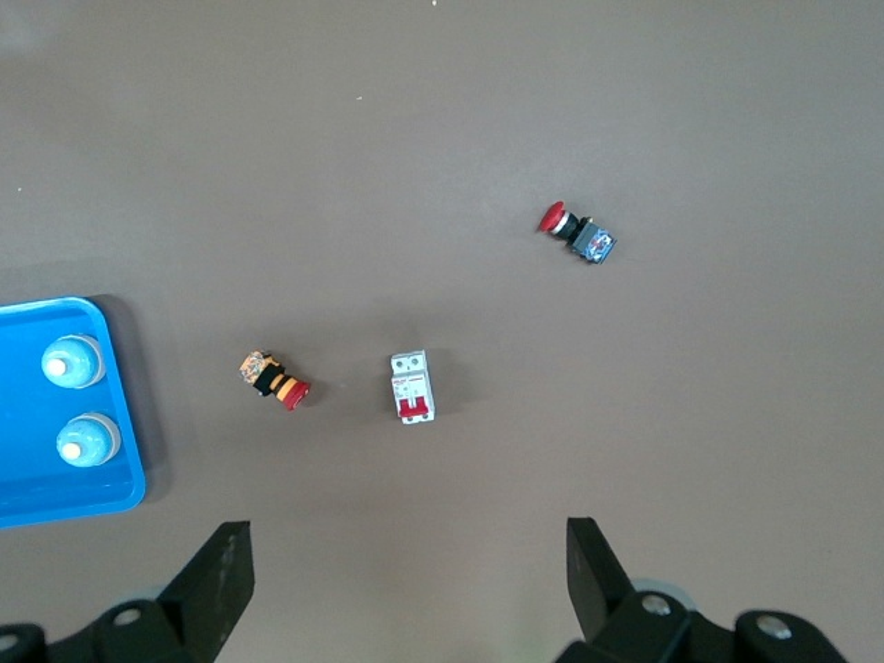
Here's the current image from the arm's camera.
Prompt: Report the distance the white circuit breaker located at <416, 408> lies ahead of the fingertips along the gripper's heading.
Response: Around 40.6cm.

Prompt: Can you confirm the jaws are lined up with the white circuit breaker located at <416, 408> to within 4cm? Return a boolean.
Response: False

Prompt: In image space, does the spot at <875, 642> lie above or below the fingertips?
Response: Below.

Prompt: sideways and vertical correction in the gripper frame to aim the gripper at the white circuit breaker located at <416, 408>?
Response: Left 1.6cm, down 6.8cm.

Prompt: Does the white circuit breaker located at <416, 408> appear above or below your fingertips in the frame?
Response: Above.

